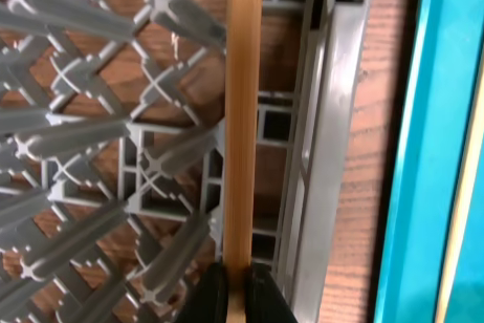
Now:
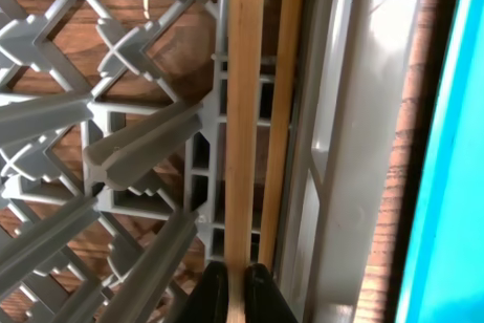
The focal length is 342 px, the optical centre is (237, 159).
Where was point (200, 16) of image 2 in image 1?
[218, 59]
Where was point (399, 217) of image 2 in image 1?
[377, 223]
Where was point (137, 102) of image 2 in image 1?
[165, 124]
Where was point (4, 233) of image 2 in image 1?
[41, 233]
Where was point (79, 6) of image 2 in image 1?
[123, 49]
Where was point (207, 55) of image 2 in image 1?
[222, 89]
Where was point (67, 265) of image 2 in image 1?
[97, 260]
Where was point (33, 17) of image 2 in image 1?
[90, 56]
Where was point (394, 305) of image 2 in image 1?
[373, 302]
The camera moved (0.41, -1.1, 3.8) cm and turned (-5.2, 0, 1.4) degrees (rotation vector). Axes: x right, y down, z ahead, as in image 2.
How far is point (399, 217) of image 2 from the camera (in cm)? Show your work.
In image 1: (377, 223)
Lens distortion: small
With the camera's turn undone = (377, 223) rotated by (5.2, 0, -1.4) degrees = (376, 188)
Parallax in y = 188 - 217 = -29 px
Pixels from centre = 188 - 159 = 29 px
Depth = (focal length * move down - pixels from centre * move ahead) / parallax = (342 * (-1.1) - 29 * 3.8) / (-29) = (-376.2 - 110.2) / (-29) = -486.4 / (-29) = 16.8 cm
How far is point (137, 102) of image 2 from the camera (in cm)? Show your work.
In image 1: (165, 124)
Lens distortion: small
With the camera's turn undone = (165, 124) rotated by (5.2, 0, -1.4) degrees = (163, 94)
Parallax in x = 163 - 137 = 26 px
Pixels from centre = 163 - 237 = -74 px
Depth = (focal length * move right - pixels from centre * move ahead) / parallax = (342 * 0.41 - (-74) * 3.8) / 26 = (140.22 - (-281.2)) / 26 = 421.42 / 26 = 16.2 cm
